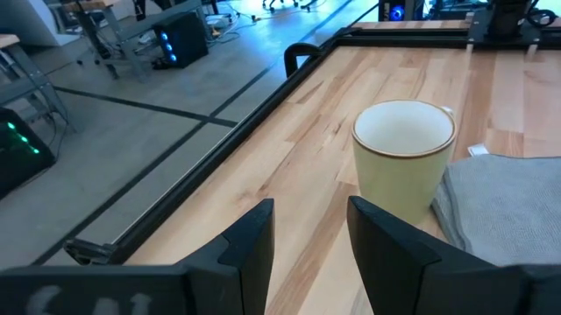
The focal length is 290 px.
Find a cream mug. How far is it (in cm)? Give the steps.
Pixel: (404, 128)
Edges: (353, 136), (442, 171)
Span in the image = sqrt((442 - 353)^2 + (171 - 136)^2) = 96 px
Actual span ≈ 9.0 cm
Distance from the camera = focal length * actual span / span in the image = 290 * 9.0 / 96 = 27.2 cm
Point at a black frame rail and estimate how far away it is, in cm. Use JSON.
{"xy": [90, 254], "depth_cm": 34.3}
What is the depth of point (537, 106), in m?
0.44
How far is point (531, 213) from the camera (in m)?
0.29
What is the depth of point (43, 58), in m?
4.72
